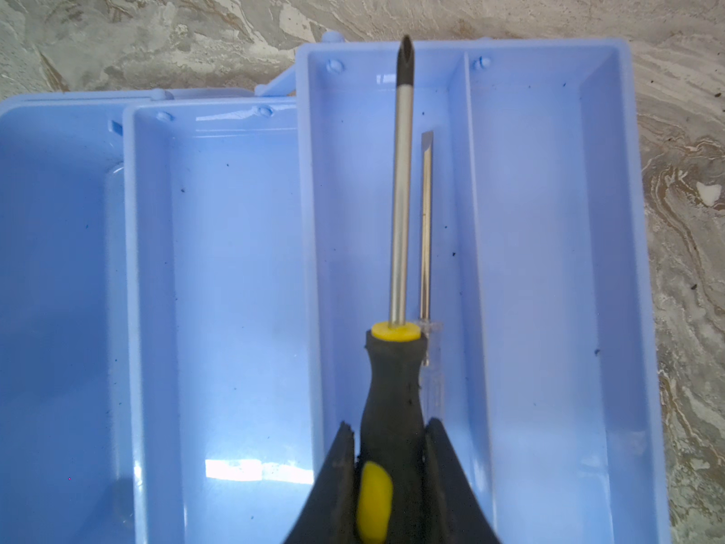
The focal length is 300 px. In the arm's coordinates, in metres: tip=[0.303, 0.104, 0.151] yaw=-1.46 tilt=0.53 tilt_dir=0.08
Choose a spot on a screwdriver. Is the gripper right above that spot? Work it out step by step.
Screwdriver: at (391, 488)
Where the gripper would land: (377, 440)
Error right in the image ≈ 0.003 m
Error up in the image ≈ 0.000 m
Image right, in the arm's axes = (cos(yaw), sin(yaw)) = (cos(-1.46), sin(-1.46)) = (0.111, -0.994)
Image up, in the arm's axes = (-sin(yaw), cos(yaw)) = (0.994, 0.111)
Move = error right * image right + error up * image up = 0.003 * (0.111, -0.994) + 0.000 * (0.994, 0.111) = (0.000, -0.003) m
New position = tip + move = (0.303, 0.104) + (0.000, -0.003) = (0.303, 0.101) m
Distance to move = sqrt(0.000^2 + (-0.003)^2) = 0.003 m
Lined up (within 0.02 m)? 0.003 < 0.02, so yes
